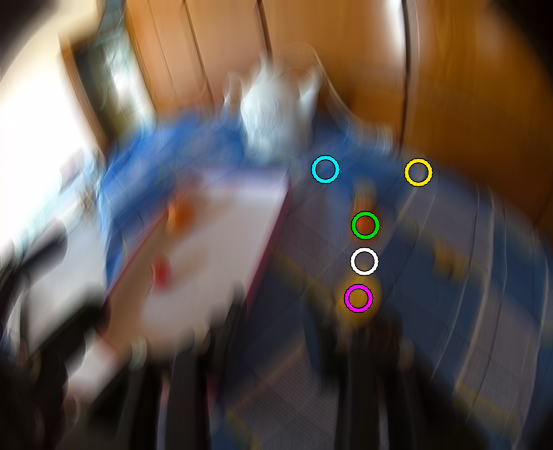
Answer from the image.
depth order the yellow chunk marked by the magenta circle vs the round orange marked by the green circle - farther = The round orange.
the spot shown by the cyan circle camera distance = 0.345 m.
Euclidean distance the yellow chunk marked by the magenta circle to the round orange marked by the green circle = 0.090 m.
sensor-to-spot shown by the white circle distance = 0.231 m.
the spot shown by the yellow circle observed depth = 0.320 m.
